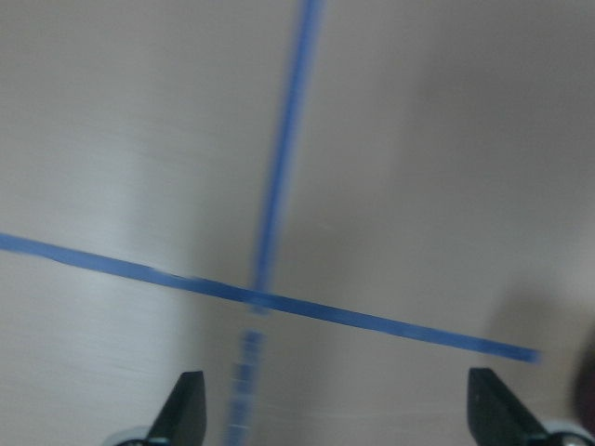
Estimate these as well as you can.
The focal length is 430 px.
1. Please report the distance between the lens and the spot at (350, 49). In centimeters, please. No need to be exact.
25
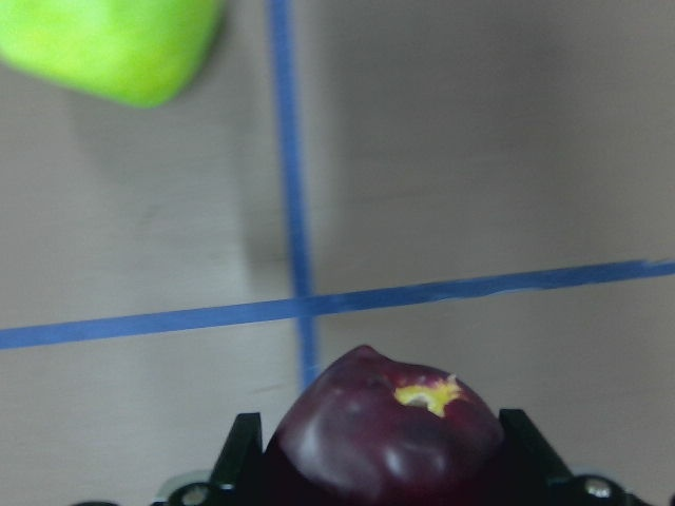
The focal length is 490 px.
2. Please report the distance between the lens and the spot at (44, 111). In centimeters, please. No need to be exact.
22
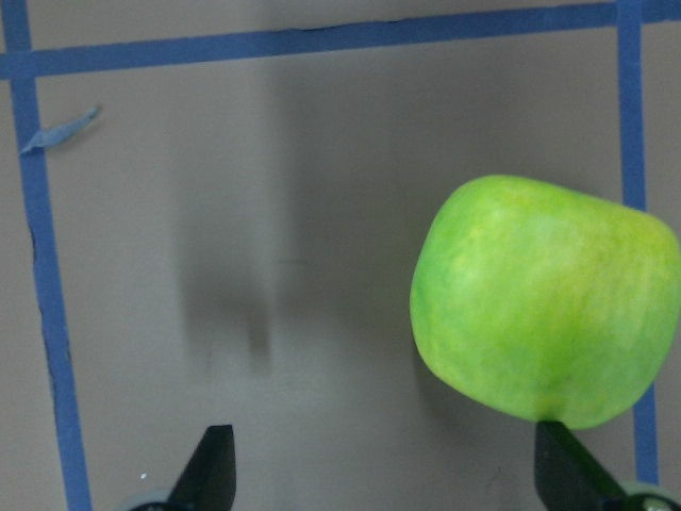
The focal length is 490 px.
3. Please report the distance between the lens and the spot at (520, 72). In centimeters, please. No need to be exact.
19
